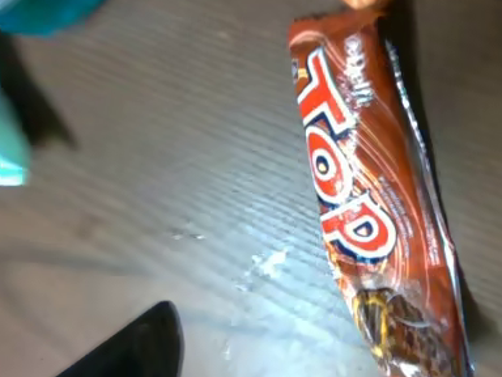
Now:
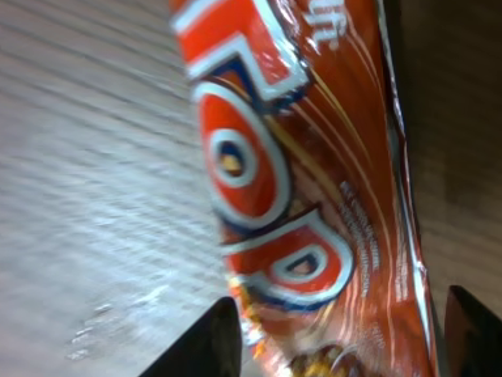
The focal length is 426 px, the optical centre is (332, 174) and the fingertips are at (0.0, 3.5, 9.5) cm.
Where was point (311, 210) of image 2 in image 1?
[364, 193]
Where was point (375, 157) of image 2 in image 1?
[398, 162]
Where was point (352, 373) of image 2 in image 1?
[399, 307]
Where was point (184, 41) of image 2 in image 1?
[301, 107]
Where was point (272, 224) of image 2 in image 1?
[344, 201]
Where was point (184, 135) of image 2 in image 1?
[303, 157]
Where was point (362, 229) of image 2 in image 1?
[397, 208]
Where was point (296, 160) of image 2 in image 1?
[353, 163]
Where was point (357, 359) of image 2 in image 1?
[403, 299]
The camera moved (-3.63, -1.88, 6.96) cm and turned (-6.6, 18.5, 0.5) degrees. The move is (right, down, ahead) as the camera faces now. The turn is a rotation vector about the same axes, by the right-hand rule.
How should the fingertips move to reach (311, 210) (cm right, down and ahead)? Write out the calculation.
Same point in image 1: (364, 193)
Lens distortion: small
With the camera's turn undone = (364, 193) rotated by (6.6, -18.5, -0.5) degrees = (224, 144)
Parallax in x = 224 - 311 = -87 px
Pixels from centre = 224 - 332 = -108 px
Depth = (focal length × move right - pixels from centre × move ahead) / parallax = (426 × (-3.63) - (-108) × 6.96) / (-87) = (-1546.38 - (-751.68)) / (-87) = -794.7 / (-87) = 9.1 cm
Right of the camera = (x - centre x) × depth / focal length = (311 - 332) × 9.1 / 426 = -0.4 cm
Down from the camera = (y - centre y) × depth / focal length = (210 - 174) × 9.1 / 426 = 0.8 cm
From the fingertips = (right, down, depth) - fingertips = (-0.4, 0.8, 9.1) - (0.0, 3.5, 9.5) = (-0.4, -2.7, -0.4) cm
Would the fingertips close on that exact spot? no
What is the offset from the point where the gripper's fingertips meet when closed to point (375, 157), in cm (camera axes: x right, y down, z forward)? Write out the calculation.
Same point in image 1: (398, 162)
Lens distortion: small
With the camera's turn undone = (398, 162) rotated by (6.6, -18.5, -0.5) degrees = (259, 112)
Parallax in x = 259 - 375 = -116 px
Pixels from centre = 259 - 332 = -73 px
Depth = (focal length × move right - pixels from centre × move ahead) / parallax = (426 × (-3.63) - (-73) × 6.96) / (-116) = (-1546.38 - (-508.08)) / (-116) = -1038.3 / (-116) = 9.0 cm
Right of the camera = (x - centre x) × depth / focal length = (375 - 332) × 9.0 / 426 = 0.9 cm
Down from the camera = (y - centre y) × depth / focal length = (157 - 174) × 9.0 / 426 = -0.4 cm
From the fingertips = (right, down, depth) - fingertips = (0.9, -0.4, 9.0) - (0.0, 3.5, 9.5) = (0.9, -3.9, -0.5) cm
Would the fingertips close on that exact spot? no
